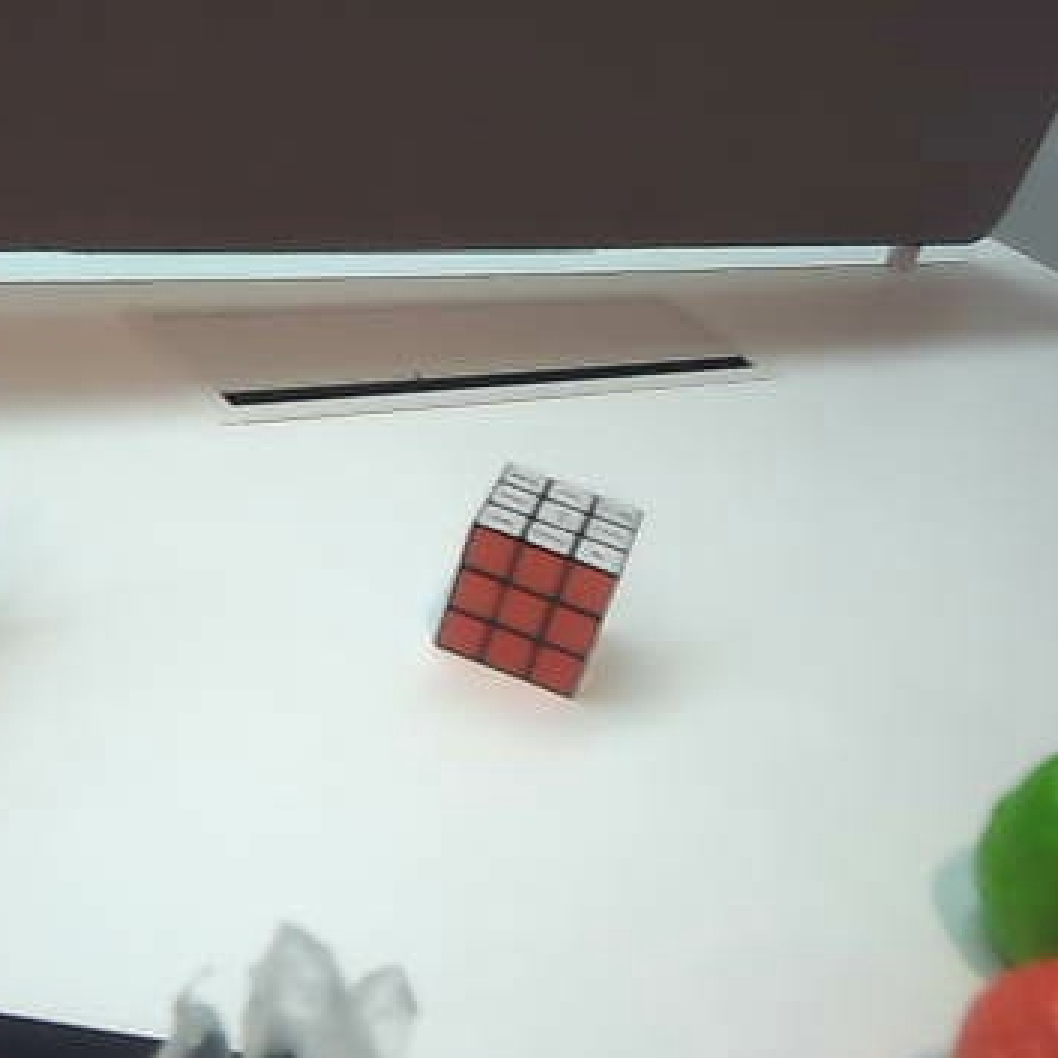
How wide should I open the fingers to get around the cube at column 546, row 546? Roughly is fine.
5 centimetres
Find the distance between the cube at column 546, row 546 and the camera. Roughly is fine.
49 centimetres
